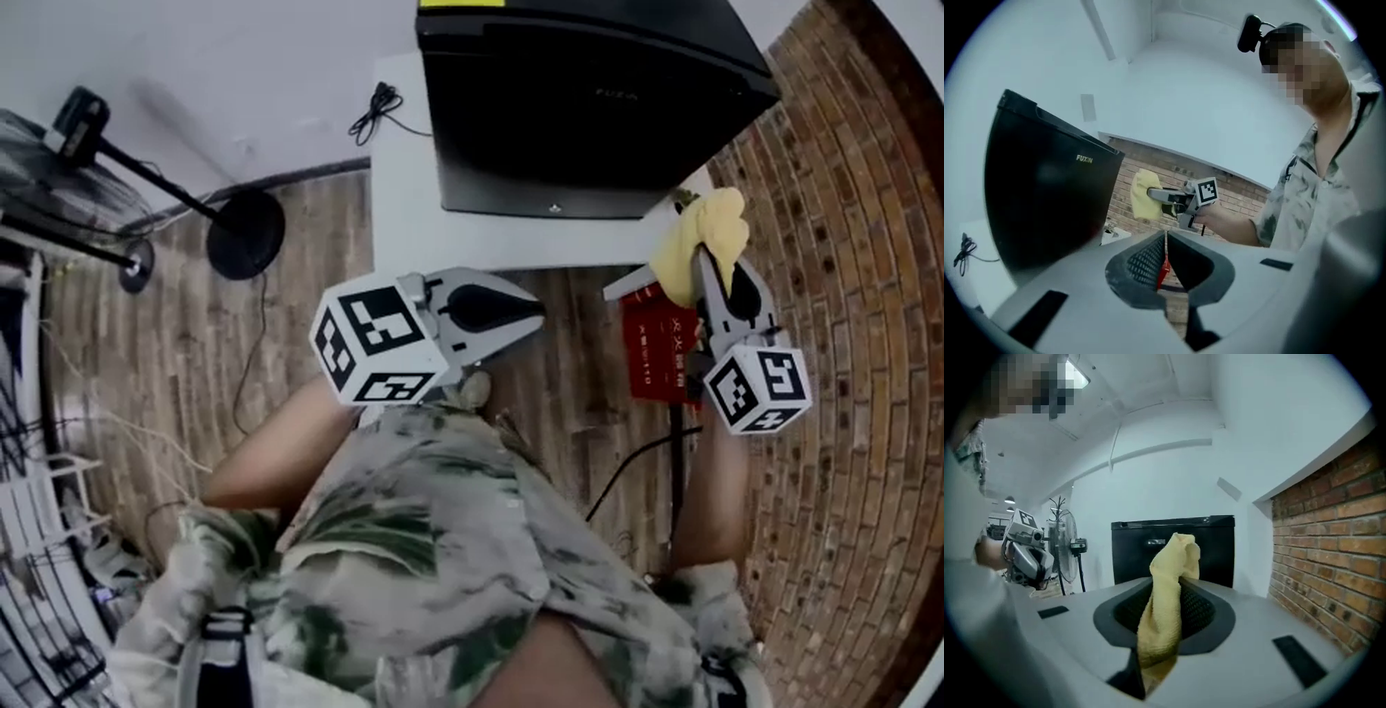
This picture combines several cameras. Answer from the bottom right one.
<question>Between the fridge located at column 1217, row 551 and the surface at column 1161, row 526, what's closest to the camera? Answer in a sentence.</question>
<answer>When the fridge located at column 1217, row 551 and the surface at column 1161, row 526 are compared by distance to the camera, the closer is the fridge located at column 1217, row 551.</answer>
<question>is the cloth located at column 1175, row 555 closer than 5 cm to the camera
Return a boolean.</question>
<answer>False</answer>
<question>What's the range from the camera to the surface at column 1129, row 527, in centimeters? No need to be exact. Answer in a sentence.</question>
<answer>In camera coordinates, the surface at column 1129, row 527 has a depth of 33 cm.</answer>
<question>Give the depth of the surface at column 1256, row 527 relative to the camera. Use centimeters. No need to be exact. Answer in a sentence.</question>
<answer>The camera sees the surface at column 1256, row 527 at a depth of 61 cm.</answer>
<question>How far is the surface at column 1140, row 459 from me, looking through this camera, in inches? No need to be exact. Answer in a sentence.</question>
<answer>The surface at column 1140, row 459 appears at a camera distance of 44 in.</answer>
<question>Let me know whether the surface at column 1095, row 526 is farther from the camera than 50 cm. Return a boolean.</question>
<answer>True</answer>
